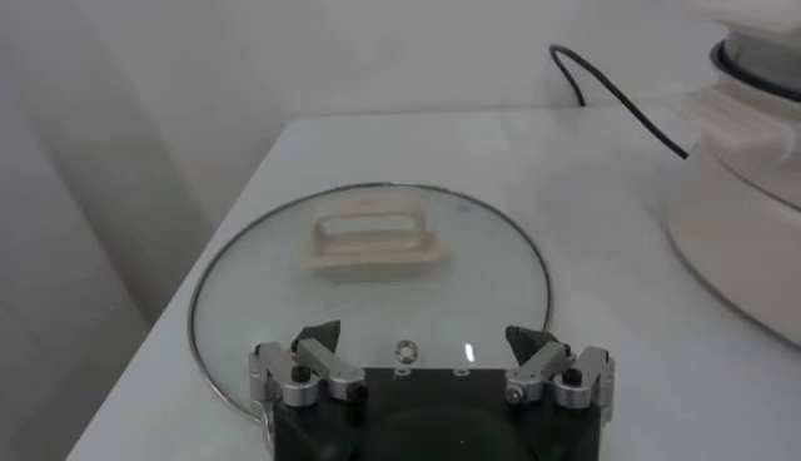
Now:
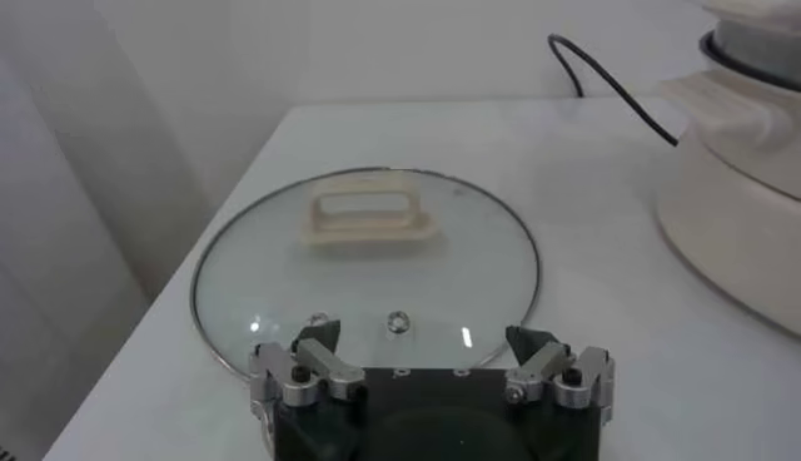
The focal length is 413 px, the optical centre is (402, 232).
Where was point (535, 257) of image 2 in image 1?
[545, 277]
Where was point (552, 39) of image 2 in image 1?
[554, 49]
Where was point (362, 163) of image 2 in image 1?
[363, 178]
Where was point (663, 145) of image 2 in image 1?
[673, 158]
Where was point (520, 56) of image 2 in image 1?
[520, 67]
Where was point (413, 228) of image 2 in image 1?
[419, 250]
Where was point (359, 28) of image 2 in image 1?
[358, 40]
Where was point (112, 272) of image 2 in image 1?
[108, 291]
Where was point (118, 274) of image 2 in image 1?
[114, 293]
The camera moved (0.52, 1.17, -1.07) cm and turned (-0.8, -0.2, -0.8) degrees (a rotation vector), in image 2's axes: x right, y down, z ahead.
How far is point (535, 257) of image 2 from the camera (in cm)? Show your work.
In image 1: (545, 277)
Lens distortion: small
Without the rotation = (545, 277) rotated by (0.8, 0.2, 0.8) degrees = (546, 273)
Parallax in y = 273 - 257 = 16 px
Pixels from centre = 273 - 232 = 41 px
Depth = (focal length * move down - pixels from centre * move ahead) / parallax = (413 * 1.17 - 41 * (-1.07)) / 16 = (483.21 - (-43.87)) / 16 = 527.08 / 16 = 32.9 cm
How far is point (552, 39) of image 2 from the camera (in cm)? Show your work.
In image 1: (554, 49)
Lens distortion: small
Without the rotation = (554, 49) rotated by (0.8, 0.2, 0.8) degrees = (559, 44)
Parallax in x = 559 - 552 = 7 px, too small to triangulate
Depth by eye ≈ 50.7 cm
